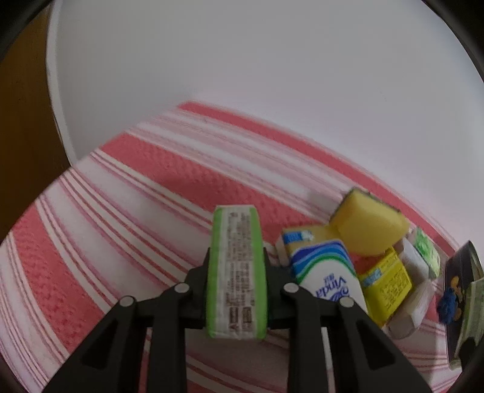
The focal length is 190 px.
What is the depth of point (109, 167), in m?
0.21
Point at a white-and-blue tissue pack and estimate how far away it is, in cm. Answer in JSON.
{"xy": [330, 278], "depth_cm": 10.7}
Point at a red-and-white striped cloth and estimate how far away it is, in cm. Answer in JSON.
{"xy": [127, 187], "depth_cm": 19.0}
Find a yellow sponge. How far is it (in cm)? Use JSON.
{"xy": [369, 224], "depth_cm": 13.2}
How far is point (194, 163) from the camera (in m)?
0.23
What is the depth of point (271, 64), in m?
0.26
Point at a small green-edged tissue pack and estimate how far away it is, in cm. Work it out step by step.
Position in the image: (237, 272)
Edge pixels: (207, 272), (265, 272)
Span in the image = 265 - 207 = 58 px
Physical span ≈ 2.7 cm
Depth = focal length × physical span / span in the image = 190 × 2.7 / 58 = 8.8 cm
